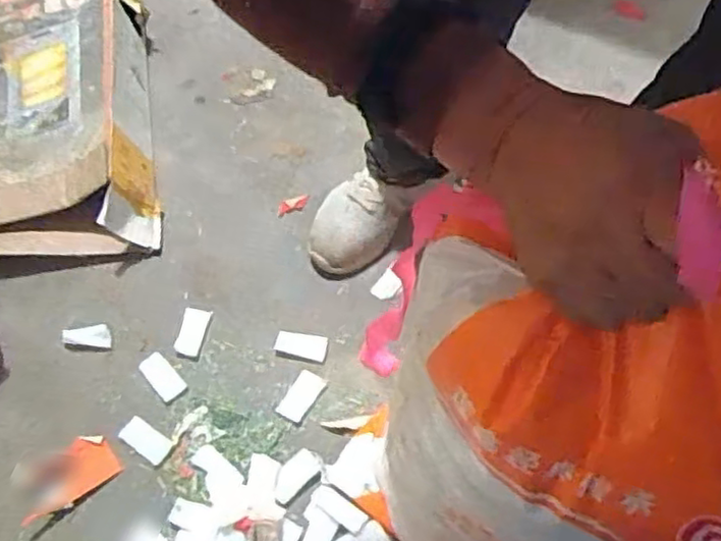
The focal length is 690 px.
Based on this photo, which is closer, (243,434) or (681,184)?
(681,184)

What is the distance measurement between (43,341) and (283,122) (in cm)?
53.0

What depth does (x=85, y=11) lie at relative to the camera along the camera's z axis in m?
1.146

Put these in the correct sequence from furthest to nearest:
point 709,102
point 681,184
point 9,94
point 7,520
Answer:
point 9,94
point 7,520
point 709,102
point 681,184

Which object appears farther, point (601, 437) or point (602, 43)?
point (602, 43)

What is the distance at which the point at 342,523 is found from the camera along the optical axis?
84.1 cm

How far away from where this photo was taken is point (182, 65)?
121.5cm

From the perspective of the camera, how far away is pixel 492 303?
0.388 metres

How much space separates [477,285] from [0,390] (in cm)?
76.9

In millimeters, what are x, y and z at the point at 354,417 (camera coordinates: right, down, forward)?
(-9, 195, 920)

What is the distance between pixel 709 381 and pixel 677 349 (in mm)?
21

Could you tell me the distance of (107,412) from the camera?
2.930 feet

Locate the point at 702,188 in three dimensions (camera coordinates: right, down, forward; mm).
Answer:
(142, -34, 307)

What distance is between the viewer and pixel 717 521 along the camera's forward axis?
380mm

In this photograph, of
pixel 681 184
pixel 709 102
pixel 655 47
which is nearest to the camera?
pixel 681 184

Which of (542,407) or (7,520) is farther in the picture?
(7,520)

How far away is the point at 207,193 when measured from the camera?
1103 millimetres

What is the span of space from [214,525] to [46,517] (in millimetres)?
216

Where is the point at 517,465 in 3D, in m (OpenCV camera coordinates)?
(0.086, 0.109, 0.395)

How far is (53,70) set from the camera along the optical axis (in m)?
1.115

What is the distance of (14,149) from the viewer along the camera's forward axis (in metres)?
1.087

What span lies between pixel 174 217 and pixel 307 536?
20.43 inches

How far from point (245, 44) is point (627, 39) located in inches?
27.10
